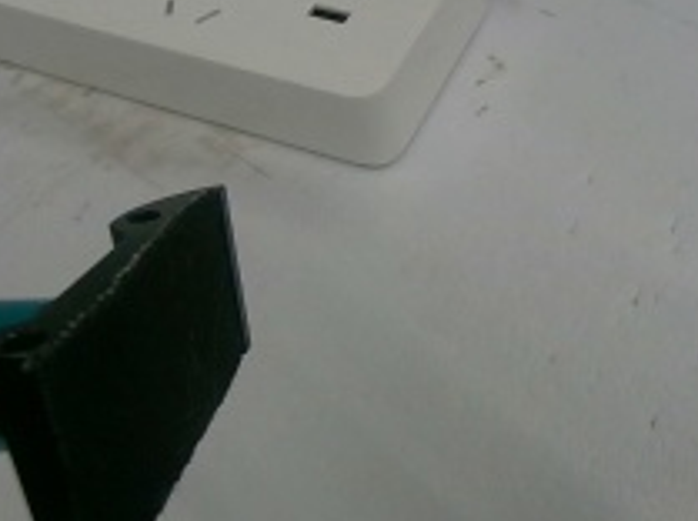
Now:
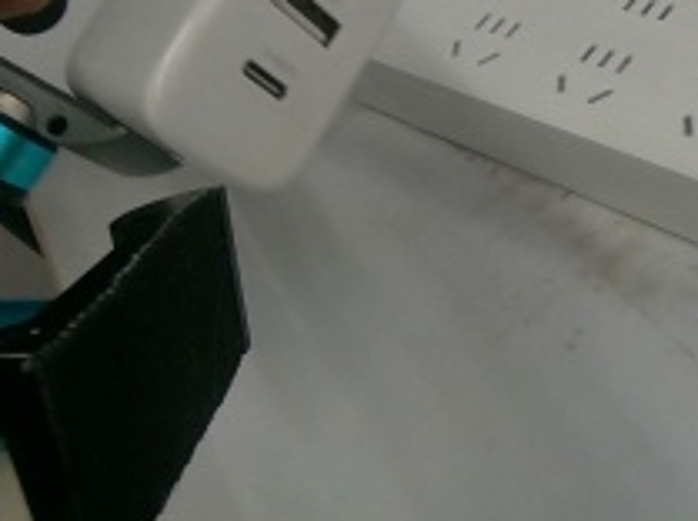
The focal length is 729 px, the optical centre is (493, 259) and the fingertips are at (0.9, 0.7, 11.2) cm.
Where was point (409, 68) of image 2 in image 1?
out of view
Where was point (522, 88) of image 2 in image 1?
out of view
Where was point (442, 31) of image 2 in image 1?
out of view
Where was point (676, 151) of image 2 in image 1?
[156, 29]
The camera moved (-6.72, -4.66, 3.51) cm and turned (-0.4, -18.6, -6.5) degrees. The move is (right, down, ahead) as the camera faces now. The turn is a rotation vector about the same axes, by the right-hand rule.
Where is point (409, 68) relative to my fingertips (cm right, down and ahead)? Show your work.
Same point in image 1: out of view, so can't triangulate
Depth by eye: about 23.9 cm
Right of the camera = (x - centre x) * depth / focal length = (409 - 493) * 23.9 / 729 = -2.8 cm
Down from the camera = (y - centre y) * depth / focal length = (68 - 259) * 23.9 / 729 = -6.3 cm
From the fingertips = (right, down, depth) - fingertips = (-2.8, -6.3, 23.9) - (0.9, 0.7, 11.2) = (-3.7, -7.0, 12.7) cm
Would the fingertips close on that exact spot? no
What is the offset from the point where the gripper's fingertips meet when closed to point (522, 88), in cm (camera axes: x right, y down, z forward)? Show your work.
Same point in image 1: out of view, so can't triangulate
Depth by eye: about 22.2 cm
Right of the camera = (x - centre x) * depth / focal length = (522 - 493) * 22.2 / 729 = 0.9 cm
Down from the camera = (y - centre y) * depth / focal length = (88 - 259) * 22.2 / 729 = -5.2 cm
From the fingertips = (right, down, depth) - fingertips = (0.9, -5.2, 22.2) - (0.9, 0.7, 11.2) = (0.0, -5.9, 11.0) cm
Would the fingertips close on that exact spot? no
